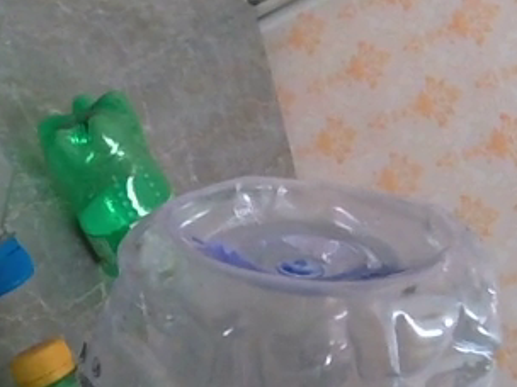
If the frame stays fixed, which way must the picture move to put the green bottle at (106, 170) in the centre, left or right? right
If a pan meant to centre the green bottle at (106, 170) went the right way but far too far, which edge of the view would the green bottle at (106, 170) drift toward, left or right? right
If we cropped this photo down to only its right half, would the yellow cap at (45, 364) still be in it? no
